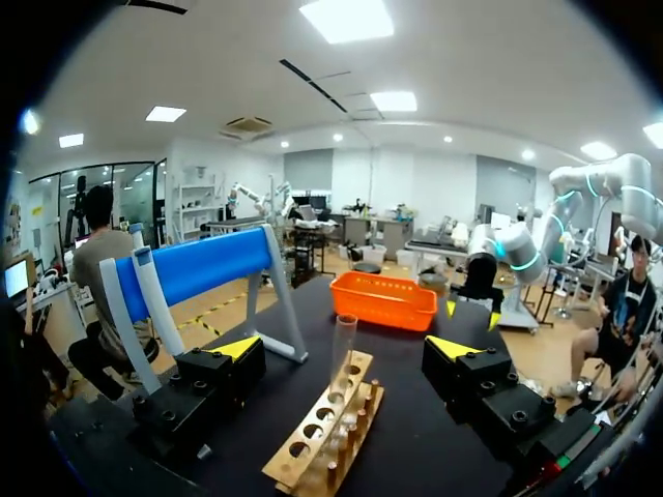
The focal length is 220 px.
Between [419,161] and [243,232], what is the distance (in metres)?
5.234

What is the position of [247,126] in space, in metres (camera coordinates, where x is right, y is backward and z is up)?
(-1.866, -3.469, 2.604)

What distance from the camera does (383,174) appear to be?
4.977 meters

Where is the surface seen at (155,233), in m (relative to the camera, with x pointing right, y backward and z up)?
(-4.698, -4.058, 0.647)

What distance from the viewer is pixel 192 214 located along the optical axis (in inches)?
148.32

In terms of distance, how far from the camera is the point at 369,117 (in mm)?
3296

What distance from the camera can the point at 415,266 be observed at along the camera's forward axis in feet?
6.248

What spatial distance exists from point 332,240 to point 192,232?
3.348 m

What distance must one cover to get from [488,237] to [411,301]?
30.8 cm

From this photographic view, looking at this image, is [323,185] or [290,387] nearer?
[290,387]

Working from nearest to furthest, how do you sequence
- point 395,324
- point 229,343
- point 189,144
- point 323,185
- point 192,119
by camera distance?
point 229,343 → point 395,324 → point 192,119 → point 189,144 → point 323,185

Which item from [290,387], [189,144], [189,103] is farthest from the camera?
[189,144]

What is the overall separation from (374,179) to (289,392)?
5.309 metres

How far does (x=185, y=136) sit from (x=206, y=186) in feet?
4.281

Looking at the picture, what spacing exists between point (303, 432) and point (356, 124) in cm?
424.9

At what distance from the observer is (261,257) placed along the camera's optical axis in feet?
1.159

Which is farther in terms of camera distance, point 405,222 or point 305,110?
point 405,222

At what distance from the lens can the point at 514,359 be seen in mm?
1254

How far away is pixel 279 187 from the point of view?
3.424 metres

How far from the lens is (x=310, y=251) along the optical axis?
10.264ft

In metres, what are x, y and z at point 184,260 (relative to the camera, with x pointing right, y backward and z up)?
(-0.195, -0.223, -0.002)

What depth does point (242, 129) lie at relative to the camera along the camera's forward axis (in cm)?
360.0

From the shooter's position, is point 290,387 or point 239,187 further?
point 239,187
